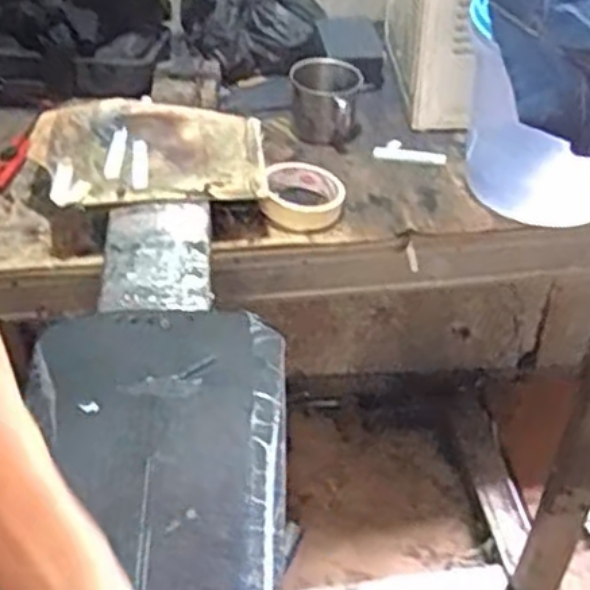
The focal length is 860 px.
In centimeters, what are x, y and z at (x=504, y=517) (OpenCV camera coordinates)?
(38.9, 41.5, 160.6)

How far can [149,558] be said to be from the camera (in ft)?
1.805

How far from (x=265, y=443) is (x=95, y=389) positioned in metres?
0.138

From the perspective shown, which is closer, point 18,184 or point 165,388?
point 165,388

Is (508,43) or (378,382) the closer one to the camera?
(508,43)

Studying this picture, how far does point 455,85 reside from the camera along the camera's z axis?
3.356 feet

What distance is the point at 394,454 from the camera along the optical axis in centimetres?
172.4

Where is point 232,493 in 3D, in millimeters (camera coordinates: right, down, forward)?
(-43, 135, 584)

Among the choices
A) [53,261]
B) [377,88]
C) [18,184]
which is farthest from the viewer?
[377,88]

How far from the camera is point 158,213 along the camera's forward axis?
823mm

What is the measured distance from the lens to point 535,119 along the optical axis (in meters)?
0.756

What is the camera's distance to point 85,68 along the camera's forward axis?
105.4 cm

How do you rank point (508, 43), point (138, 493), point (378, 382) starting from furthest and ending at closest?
point (378, 382), point (508, 43), point (138, 493)

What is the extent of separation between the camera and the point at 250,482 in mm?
594

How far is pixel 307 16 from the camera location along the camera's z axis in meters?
1.160

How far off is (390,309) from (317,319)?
16.3 cm

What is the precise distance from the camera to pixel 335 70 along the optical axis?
101.2cm

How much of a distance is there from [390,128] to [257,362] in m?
0.496

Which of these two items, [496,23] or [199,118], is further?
[199,118]

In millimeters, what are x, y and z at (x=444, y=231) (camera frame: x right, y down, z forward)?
(158, -67, 908)

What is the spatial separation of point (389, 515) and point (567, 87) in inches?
42.43

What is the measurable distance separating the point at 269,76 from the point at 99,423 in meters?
0.665

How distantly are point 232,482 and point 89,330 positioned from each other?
195 mm
